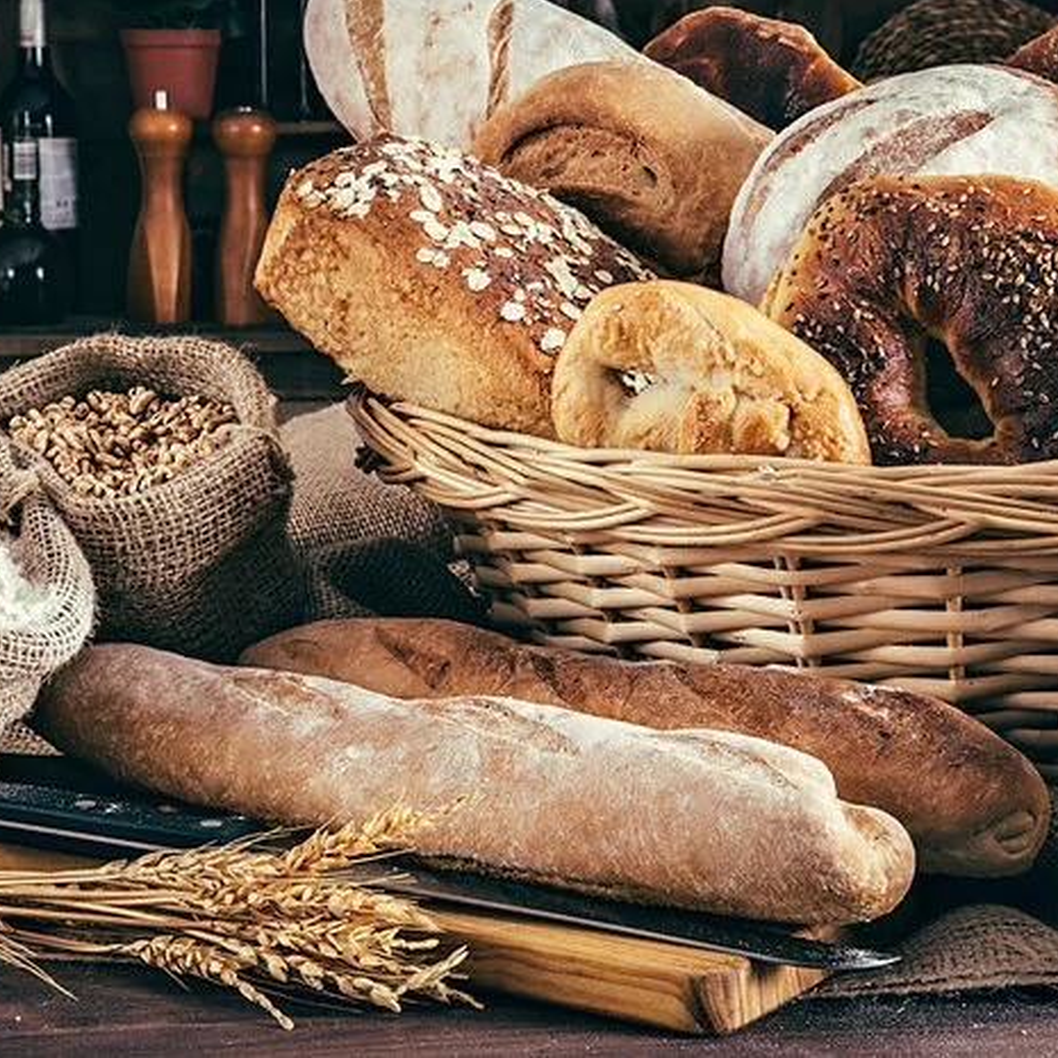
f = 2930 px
What's the camera's distance to the crusty bread loaf at (492,781), in mm?
Answer: About 936 mm.
Give the depth of the bread knife relative to the camera. Report lengths in mm.
Answer: About 916 mm.
length the crusty bread loaf at (492,781) please
Report lengths in mm.
Answer: About 281 mm.
